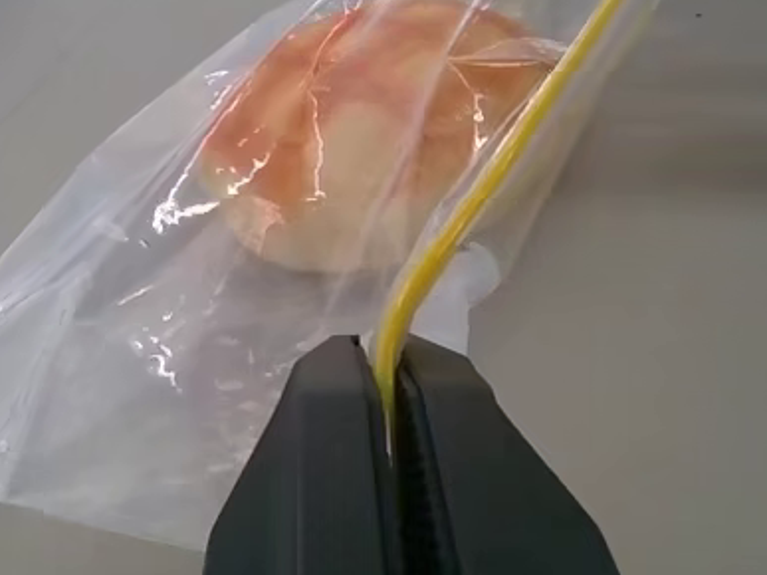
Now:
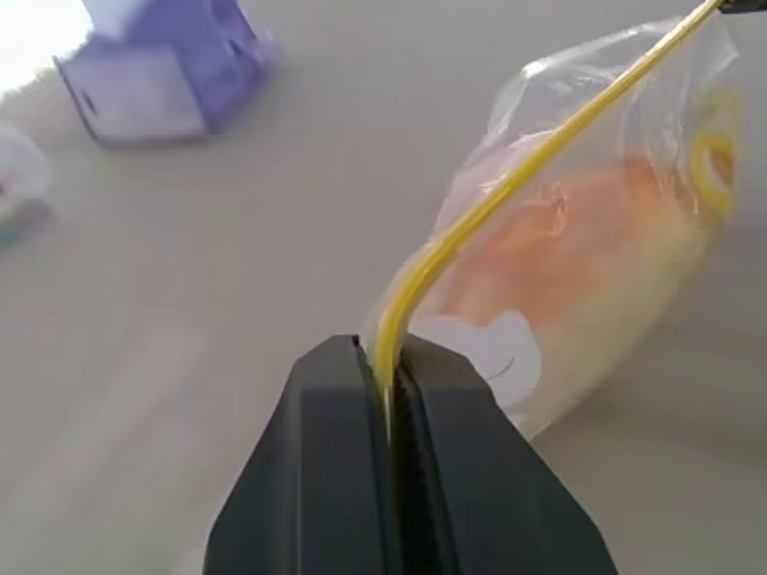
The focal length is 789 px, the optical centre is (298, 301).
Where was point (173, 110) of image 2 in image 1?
out of view
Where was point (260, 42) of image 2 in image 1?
out of view
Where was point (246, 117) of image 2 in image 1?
out of view
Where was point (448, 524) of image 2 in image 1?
on the gripper
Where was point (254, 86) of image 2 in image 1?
out of view
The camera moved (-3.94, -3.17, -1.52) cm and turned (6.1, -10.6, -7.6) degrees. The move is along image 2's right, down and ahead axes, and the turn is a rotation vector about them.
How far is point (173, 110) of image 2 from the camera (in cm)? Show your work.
Same point in image 1: out of view, so can't triangulate
Estimated depth ≈ 46.3 cm
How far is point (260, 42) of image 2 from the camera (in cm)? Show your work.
Same point in image 1: out of view, so can't triangulate
Estimated depth ≈ 51.2 cm
